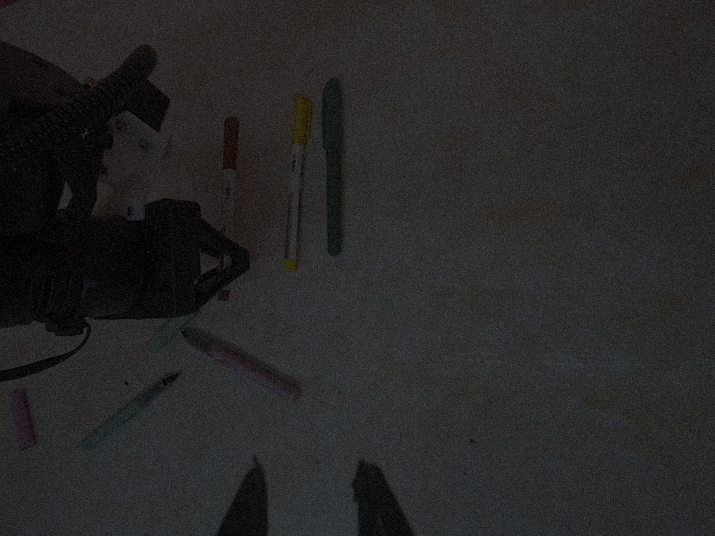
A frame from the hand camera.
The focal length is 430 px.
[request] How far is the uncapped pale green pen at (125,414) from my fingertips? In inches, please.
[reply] ~13.5 in
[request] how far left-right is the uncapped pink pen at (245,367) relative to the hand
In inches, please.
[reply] 1.9 in left
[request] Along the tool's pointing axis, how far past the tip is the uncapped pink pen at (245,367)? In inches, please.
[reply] ~7.9 in
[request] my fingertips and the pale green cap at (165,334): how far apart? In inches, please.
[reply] ~12.3 in
